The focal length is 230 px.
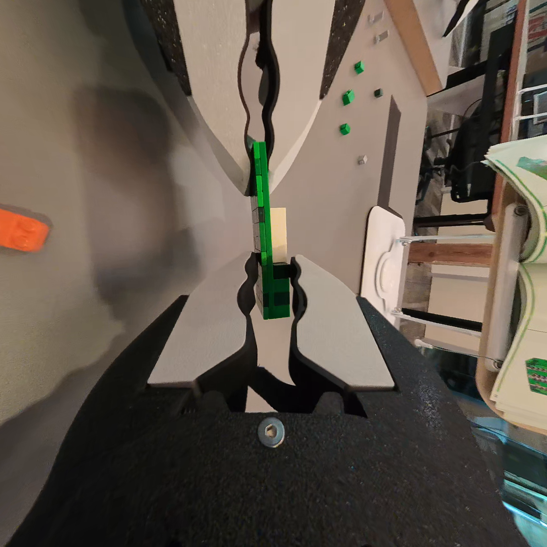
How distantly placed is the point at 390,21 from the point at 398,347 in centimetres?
51.7

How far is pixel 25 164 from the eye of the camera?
11.4 centimetres

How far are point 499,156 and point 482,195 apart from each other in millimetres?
1438

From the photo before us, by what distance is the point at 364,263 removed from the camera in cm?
36.7

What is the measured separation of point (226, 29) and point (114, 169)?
9.7 centimetres

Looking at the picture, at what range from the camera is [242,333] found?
0.253 feet

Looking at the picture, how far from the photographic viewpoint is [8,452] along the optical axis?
0.393 ft

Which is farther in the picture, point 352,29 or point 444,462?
point 352,29

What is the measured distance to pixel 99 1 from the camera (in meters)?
0.13

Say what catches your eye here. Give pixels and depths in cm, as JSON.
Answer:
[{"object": "cream block", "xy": [279, 235], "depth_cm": 13.3}, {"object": "open instruction booklet", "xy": [527, 308], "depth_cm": 25.7}]

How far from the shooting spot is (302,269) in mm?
110

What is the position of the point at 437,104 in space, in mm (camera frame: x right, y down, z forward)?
(1427, -1472, 2001)

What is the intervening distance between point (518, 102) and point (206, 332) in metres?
2.04

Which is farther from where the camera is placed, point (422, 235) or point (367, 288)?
point (422, 235)

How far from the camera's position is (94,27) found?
126 mm

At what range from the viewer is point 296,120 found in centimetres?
11.5

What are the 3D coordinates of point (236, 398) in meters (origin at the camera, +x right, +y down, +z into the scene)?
(-0.035, 0.116, 0.214)

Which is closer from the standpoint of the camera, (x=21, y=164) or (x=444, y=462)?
(x=444, y=462)
